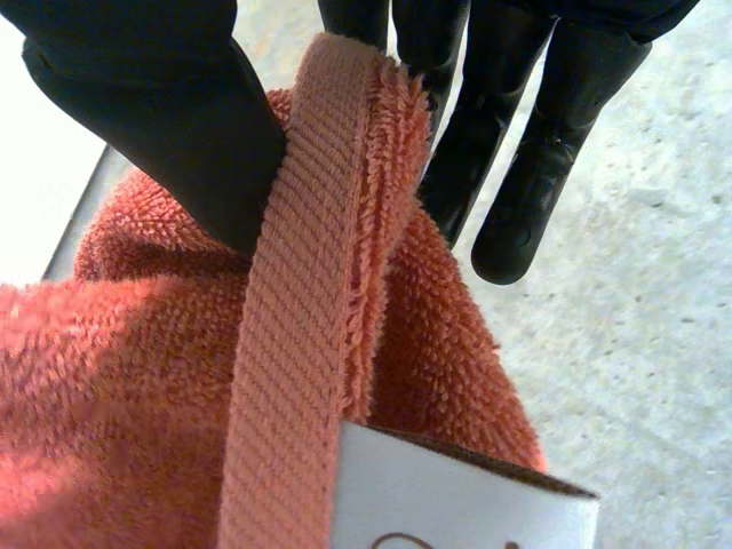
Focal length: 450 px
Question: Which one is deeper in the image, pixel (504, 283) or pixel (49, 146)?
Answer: pixel (49, 146)

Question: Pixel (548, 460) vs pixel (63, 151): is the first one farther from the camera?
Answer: no

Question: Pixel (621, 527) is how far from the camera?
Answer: 529 mm

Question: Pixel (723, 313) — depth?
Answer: 522 mm

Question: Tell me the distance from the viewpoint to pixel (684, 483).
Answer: 515 mm

